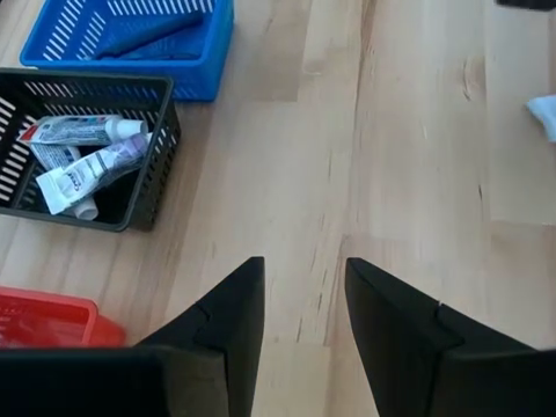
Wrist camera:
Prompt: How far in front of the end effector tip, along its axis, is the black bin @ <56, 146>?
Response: 19.5 cm

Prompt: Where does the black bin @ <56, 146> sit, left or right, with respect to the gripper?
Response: Left

